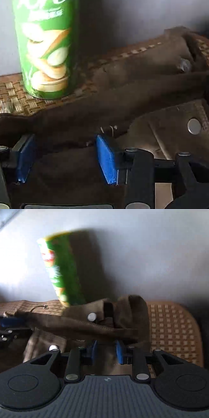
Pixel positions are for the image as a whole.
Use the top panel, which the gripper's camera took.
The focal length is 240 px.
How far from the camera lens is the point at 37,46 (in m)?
0.205

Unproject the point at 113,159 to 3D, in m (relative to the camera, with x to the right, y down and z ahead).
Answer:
(0.004, 0.025, 0.108)

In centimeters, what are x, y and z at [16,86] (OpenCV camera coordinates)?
(-10.2, -2.1, 26.4)

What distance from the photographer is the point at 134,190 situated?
0.074 meters

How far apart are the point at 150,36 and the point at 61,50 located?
187mm

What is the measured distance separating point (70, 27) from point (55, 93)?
0.075 meters

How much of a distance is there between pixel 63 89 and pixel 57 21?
0.079m

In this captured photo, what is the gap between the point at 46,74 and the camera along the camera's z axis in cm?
22.9

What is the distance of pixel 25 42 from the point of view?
20.4 centimetres

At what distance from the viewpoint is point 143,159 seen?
0.315 feet

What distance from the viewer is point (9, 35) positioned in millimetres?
251

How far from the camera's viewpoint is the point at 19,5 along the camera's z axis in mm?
181

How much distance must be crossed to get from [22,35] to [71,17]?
0.048 metres

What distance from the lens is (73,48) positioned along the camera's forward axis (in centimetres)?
22.9

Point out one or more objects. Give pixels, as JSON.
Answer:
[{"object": "brown garment", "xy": [170, 102]}]
